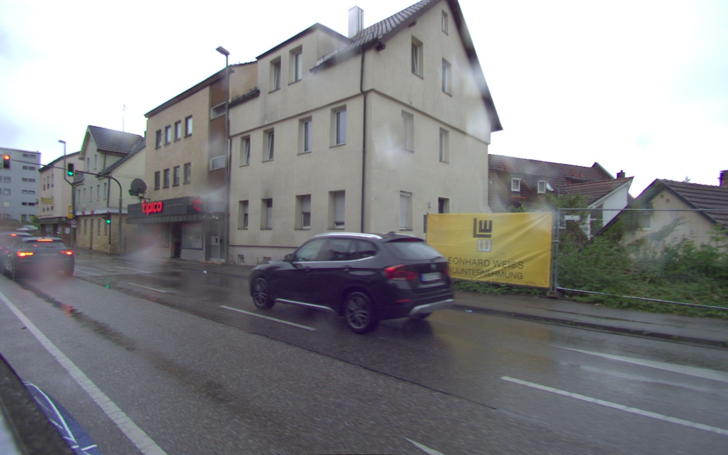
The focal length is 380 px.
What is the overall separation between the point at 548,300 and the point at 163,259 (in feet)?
73.3

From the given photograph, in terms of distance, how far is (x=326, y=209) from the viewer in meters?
13.7

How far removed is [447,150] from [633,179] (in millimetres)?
19455

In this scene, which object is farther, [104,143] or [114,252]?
[104,143]

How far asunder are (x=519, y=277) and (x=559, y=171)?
101 ft

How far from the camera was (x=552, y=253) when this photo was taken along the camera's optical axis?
29.0 feet

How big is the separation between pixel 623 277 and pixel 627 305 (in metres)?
1.38

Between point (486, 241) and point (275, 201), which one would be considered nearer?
point (486, 241)

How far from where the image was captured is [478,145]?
61.3 ft

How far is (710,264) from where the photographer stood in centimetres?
828

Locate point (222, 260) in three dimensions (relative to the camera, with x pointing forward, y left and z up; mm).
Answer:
(19277, 6943, -1709)

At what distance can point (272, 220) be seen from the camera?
1638 cm

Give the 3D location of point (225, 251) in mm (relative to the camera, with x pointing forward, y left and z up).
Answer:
(17799, 6282, -1166)

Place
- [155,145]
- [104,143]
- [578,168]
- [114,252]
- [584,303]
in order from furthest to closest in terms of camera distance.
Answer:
[578,168] > [104,143] > [114,252] > [155,145] > [584,303]

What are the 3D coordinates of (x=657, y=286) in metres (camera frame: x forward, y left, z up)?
(8.53, -6.74, -1.31)

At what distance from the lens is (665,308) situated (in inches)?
289

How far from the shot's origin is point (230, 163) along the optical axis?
18.4 metres

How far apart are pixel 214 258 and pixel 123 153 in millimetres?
21293

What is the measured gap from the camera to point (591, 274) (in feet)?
29.8

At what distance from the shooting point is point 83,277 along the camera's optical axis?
46.4ft

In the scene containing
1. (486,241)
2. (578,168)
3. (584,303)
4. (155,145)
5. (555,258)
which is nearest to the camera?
(584,303)

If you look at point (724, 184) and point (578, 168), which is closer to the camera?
point (724, 184)

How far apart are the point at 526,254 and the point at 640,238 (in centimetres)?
944
